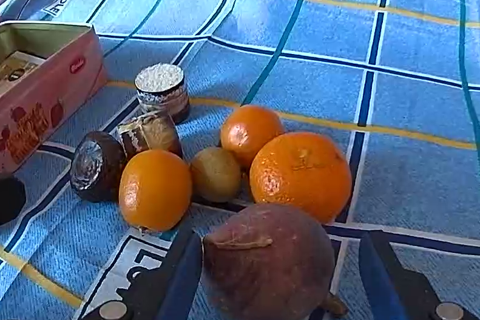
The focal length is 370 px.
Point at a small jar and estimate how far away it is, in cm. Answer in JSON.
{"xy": [160, 86], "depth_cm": 22.2}
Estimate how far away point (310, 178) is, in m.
0.16
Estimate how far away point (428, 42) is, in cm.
30.9
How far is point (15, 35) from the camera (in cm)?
29.8
